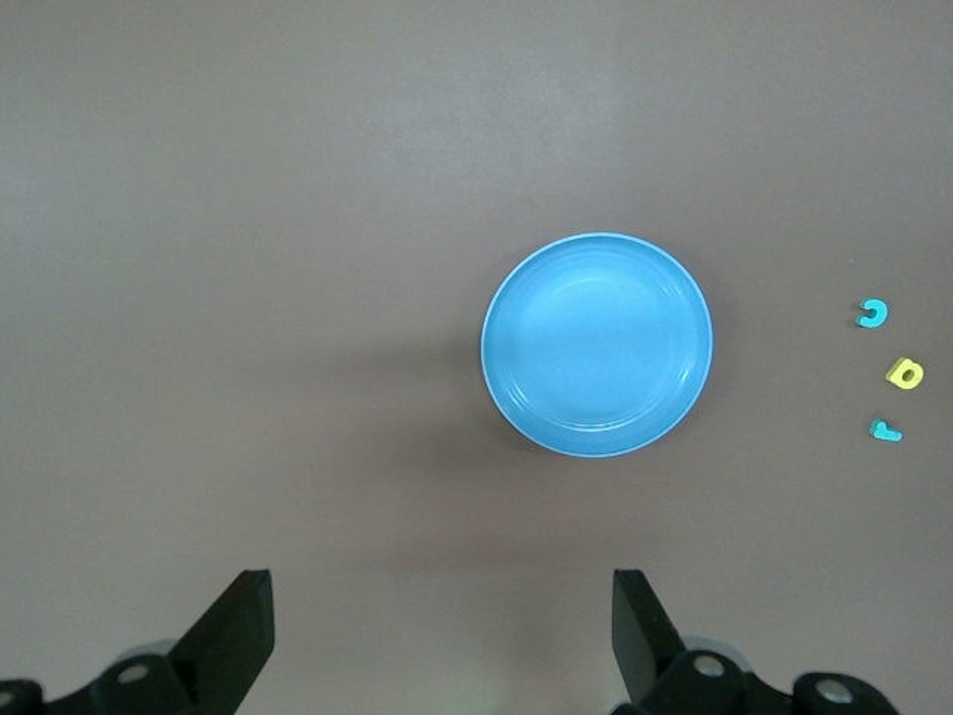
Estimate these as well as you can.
how wide the blue plate is?
A. 12.2 cm
B. 19.6 cm
C. 31.6 cm
D. 50.8 cm
B

Work out how far the blue plate is from the camera's viewpoint.
A. 14.7 cm
B. 27.5 cm
C. 7.9 cm
D. 51.3 cm
D

